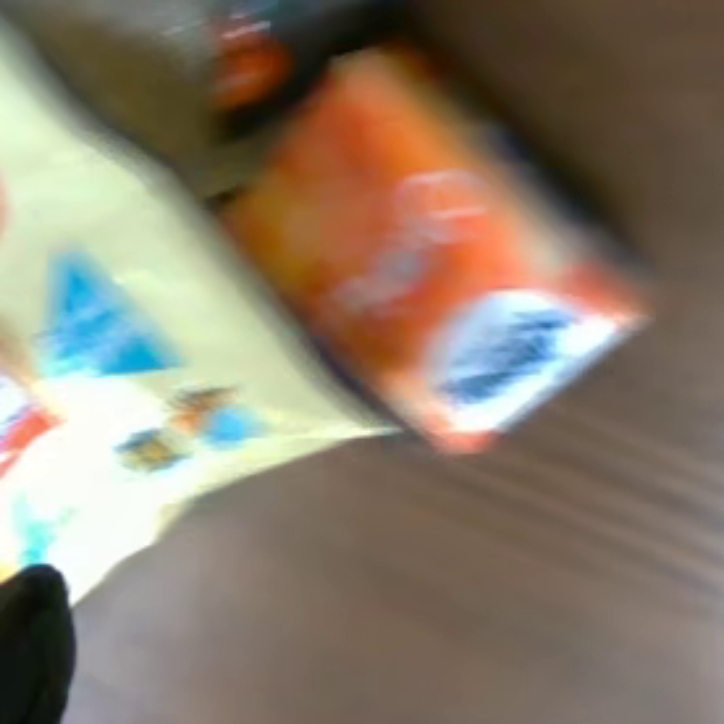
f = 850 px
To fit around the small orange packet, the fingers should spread 75 mm.
